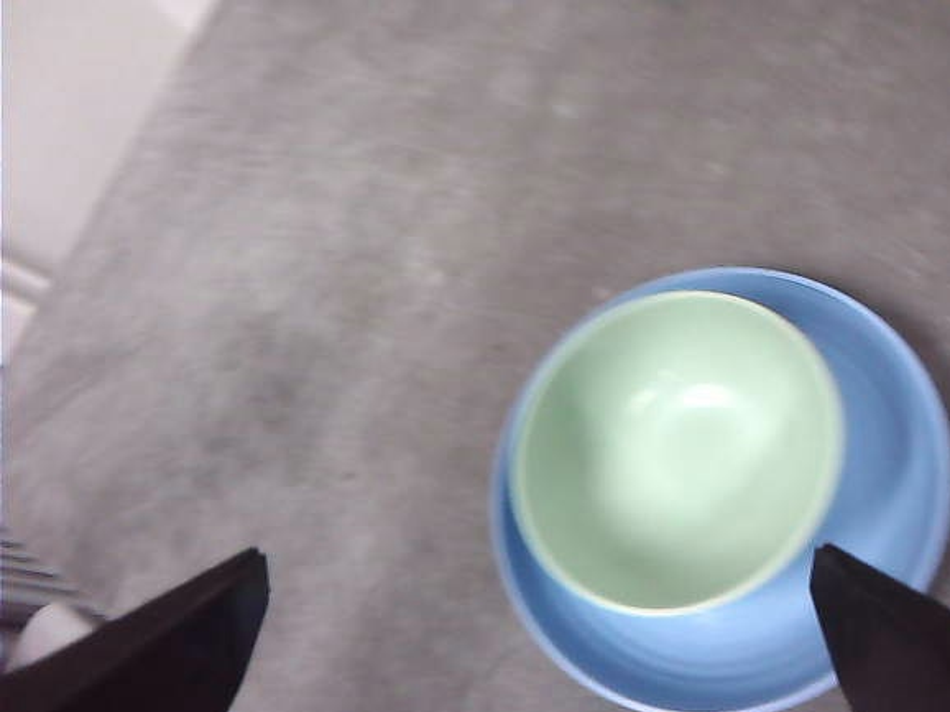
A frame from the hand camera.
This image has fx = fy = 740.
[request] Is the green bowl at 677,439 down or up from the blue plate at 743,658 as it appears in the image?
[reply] up
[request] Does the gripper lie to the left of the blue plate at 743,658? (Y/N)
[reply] Y
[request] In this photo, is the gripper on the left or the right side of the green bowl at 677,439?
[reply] left
